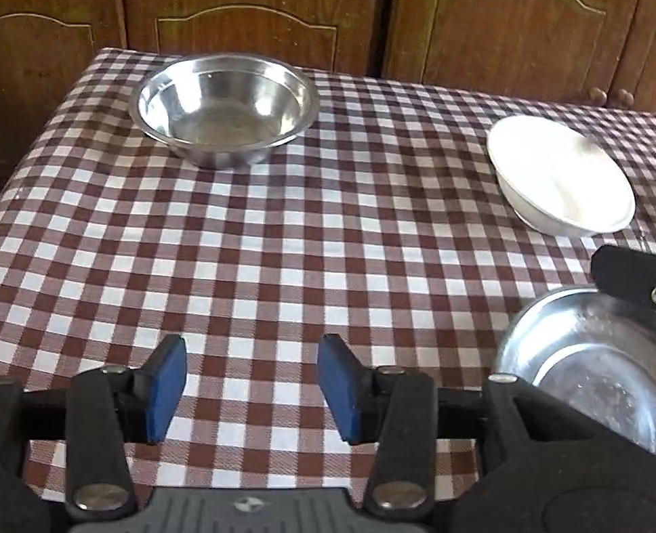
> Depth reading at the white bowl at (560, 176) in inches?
The distance from the camera to the white bowl at (560, 176) comes out to 18.3 inches.
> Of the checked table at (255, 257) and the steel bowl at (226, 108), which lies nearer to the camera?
Looking at the checked table at (255, 257) and the steel bowl at (226, 108), what sits nearer the lens is the checked table.
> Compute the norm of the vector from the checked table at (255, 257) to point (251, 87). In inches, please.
In the real scene, the checked table at (255, 257) and point (251, 87) are separated by 7.9 inches, point to point.
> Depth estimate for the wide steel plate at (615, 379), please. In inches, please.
The distance from the camera to the wide steel plate at (615, 379) is 13.2 inches.
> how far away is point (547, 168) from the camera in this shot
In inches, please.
Seen from the camera, point (547, 168) lies at a depth of 18.4 inches.
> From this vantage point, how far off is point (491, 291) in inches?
Point (491, 291) sits 15.0 inches from the camera.
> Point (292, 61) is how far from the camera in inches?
The image puts point (292, 61) at a depth of 27.9 inches.
